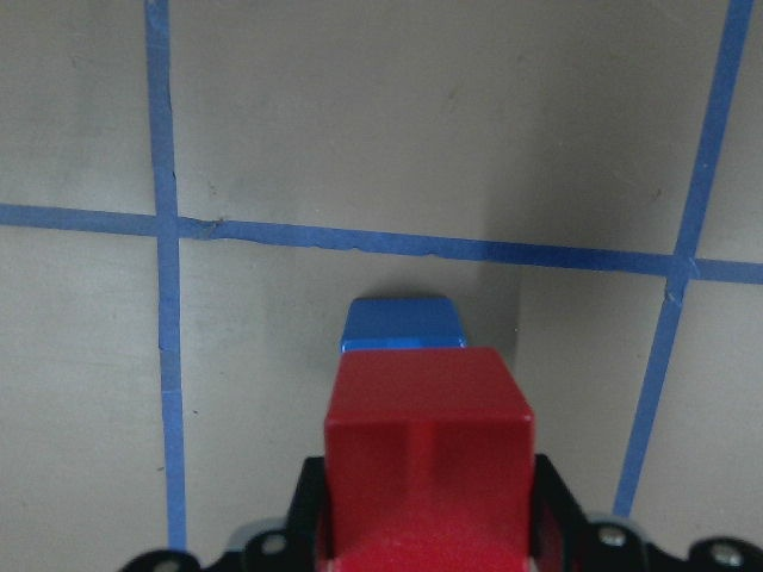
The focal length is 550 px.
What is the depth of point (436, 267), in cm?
25.5
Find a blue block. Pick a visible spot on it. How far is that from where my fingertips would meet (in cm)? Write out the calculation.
Where the fingertips would meet: at (425, 487), depth ≈ 16.0 cm
Blue block: at (403, 325), depth ≈ 22.6 cm
Forward = object depth - fingertip depth = 22.6 - 16.0 = 6.6 cm
Right of the fingertips ≈ -0.4 cm
Down from the fingertips ≈ -4.2 cm
Straight-line distance = sqrt(forward^2 + right^2 + down^2) = sqrt(6.6^2 + (-0.4)^2 + (-4.2)^2) = 7.8 cm
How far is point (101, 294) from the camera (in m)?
0.262
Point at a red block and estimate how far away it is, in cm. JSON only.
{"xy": [429, 452], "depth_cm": 13.1}
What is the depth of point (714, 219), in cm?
24.6
